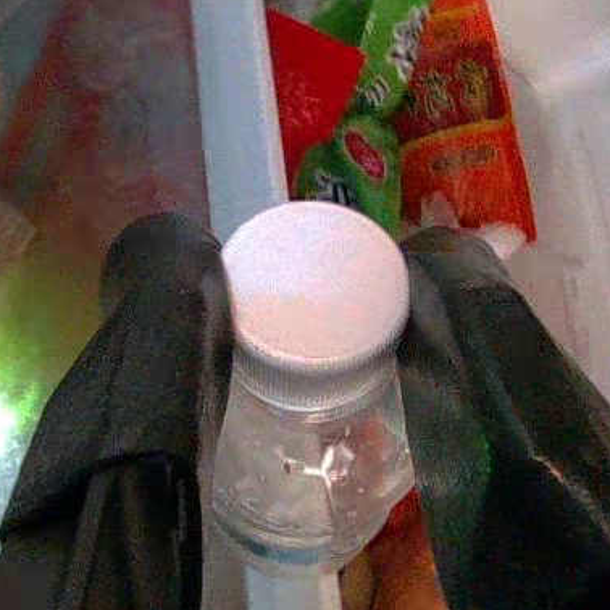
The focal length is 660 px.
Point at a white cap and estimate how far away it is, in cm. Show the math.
Position in the image: (315, 271)
Endpoints: (308, 202), (330, 408)
Size in the image = sqrt((330 - 308)^2 + (408 - 202)^2) = 207 px
True size ≈ 2.9 cm
Depth = focal length * true size / size in the image = 660 * 2.9 / 207 = 9.2 cm
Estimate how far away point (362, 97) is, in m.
0.368
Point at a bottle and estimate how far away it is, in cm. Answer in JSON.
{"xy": [312, 462], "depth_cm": 11.4}
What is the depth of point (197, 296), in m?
0.077
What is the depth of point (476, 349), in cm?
6.7
